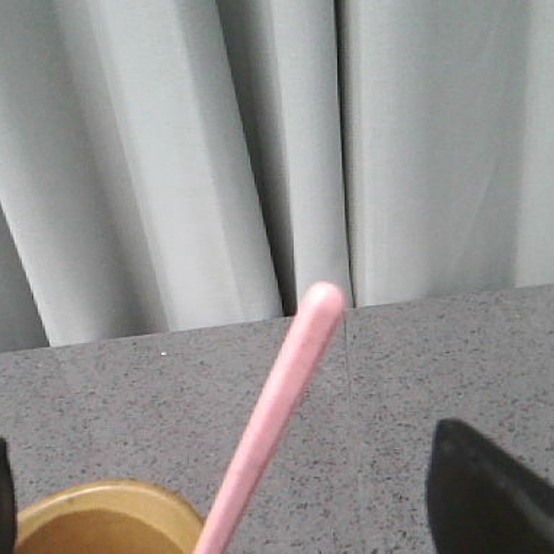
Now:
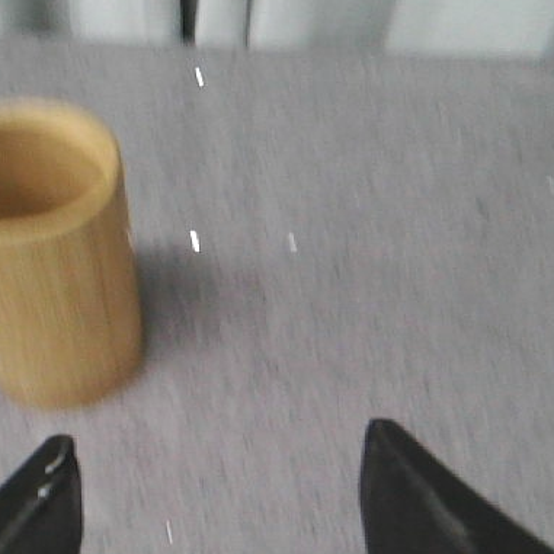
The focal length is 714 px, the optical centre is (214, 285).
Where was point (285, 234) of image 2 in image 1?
out of view
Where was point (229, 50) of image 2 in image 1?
[336, 314]
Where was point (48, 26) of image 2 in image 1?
[143, 318]
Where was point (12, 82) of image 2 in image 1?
[105, 390]
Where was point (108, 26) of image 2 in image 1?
[203, 310]
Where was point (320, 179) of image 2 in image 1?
hidden
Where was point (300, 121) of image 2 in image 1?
[437, 387]
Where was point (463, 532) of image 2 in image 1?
on the gripper
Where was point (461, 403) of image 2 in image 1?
out of view
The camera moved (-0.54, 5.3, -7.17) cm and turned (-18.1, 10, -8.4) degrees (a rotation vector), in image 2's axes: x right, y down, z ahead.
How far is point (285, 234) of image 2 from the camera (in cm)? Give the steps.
Match in image 1: out of view, so can't triangulate
Depth by eye ≈ 43.3 cm
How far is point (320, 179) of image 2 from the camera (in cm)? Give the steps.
Match in image 1: hidden, so can't triangulate
Depth by eye ≈ 46.7 cm
